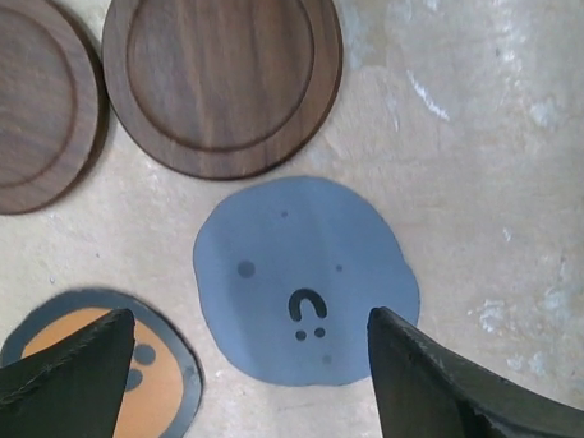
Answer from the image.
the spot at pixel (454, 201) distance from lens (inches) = 7.3
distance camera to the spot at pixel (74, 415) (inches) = 4.0
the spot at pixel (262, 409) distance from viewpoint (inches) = 7.9
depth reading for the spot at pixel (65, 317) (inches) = 8.1
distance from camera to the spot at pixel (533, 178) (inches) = 7.1
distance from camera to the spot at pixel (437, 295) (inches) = 7.4
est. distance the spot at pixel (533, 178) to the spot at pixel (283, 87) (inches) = 3.8
